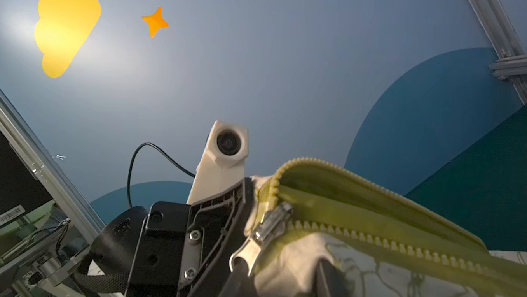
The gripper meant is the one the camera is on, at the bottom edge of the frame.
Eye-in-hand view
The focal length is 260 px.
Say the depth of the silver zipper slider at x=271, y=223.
0.102 m
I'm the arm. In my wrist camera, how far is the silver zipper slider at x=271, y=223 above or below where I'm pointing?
Up 0.010 m
